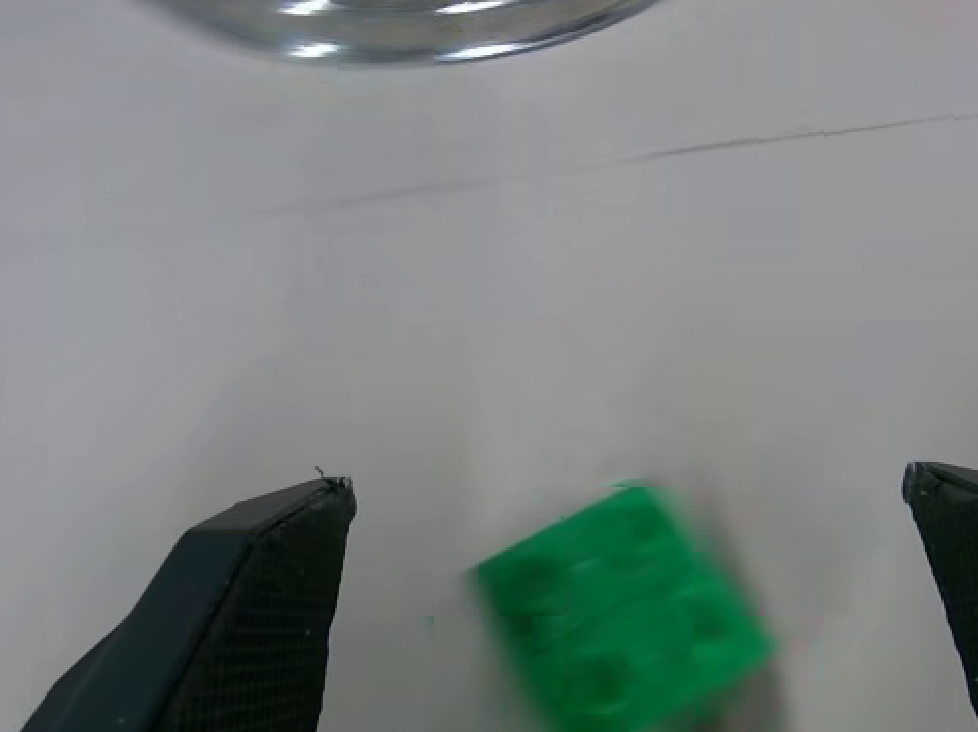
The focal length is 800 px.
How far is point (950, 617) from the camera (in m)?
0.093
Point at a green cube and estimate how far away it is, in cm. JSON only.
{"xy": [625, 631], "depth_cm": 12.0}
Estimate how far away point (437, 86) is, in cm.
24.6
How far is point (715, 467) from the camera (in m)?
0.168
